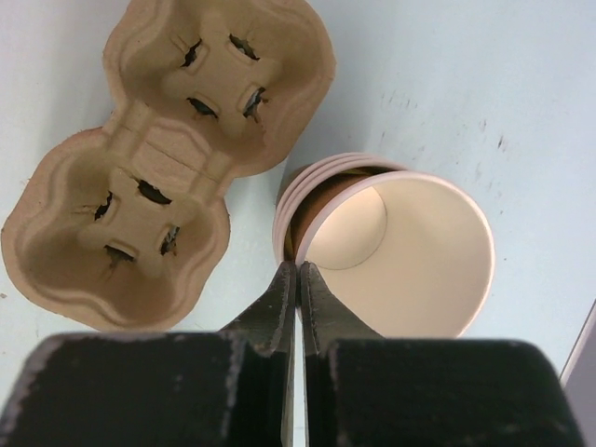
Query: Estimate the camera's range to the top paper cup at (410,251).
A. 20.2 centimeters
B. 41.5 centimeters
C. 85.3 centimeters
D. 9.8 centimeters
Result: A.
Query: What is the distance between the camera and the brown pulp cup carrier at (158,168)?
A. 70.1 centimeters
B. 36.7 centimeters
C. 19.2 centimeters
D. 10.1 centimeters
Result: C.
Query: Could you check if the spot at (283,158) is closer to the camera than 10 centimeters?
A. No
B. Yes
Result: A.
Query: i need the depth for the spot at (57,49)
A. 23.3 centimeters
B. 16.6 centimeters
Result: A.
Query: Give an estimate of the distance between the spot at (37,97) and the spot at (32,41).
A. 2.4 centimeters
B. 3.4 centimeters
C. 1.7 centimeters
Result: B.
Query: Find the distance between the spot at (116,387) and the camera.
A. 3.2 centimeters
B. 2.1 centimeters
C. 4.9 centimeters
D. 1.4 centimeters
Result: A.
